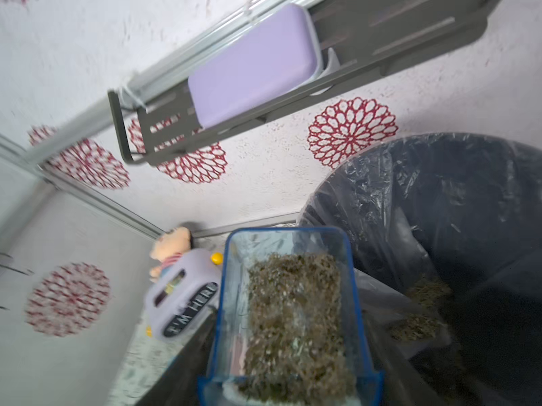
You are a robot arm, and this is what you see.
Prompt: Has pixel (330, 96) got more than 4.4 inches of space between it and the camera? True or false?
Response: True

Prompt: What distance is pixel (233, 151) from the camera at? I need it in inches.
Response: 20.0 inches

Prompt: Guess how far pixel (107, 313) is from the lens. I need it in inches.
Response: 28.5 inches

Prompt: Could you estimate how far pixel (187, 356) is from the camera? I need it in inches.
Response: 3.0 inches

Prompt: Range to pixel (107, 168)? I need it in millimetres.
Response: 623 millimetres

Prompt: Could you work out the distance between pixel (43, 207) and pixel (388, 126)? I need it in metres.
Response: 0.854 metres

